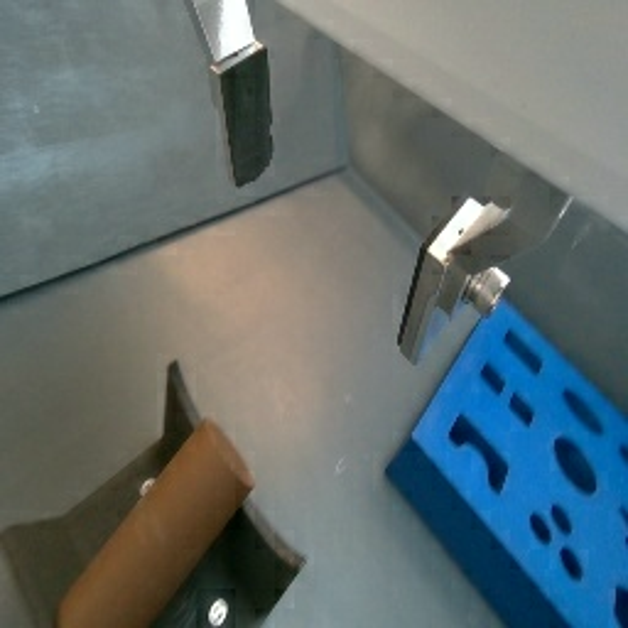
(1) Depth check: which is nearer the camera, the spot at pixel 106,87 or the spot at pixel 295,20?
Solution: spot at pixel 106,87
(2) between the spot at pixel 266,96 and the spot at pixel 273,494 which is further from camera
Solution: spot at pixel 273,494
(3) what is distance between the spot at pixel 273,494 and the spot at pixel 253,20
(in millimetres)
Solution: 424
(4) Which one is closer up, the spot at pixel 312,148 or the spot at pixel 177,430?
Solution: spot at pixel 177,430
(5) How far is the spot at pixel 295,20 located from the spot at pixel 312,148? (in millimetres)
Solution: 130
(6) Depth of the spot at pixel 253,20 from the viewer? (in millimetres)
Solution: 477
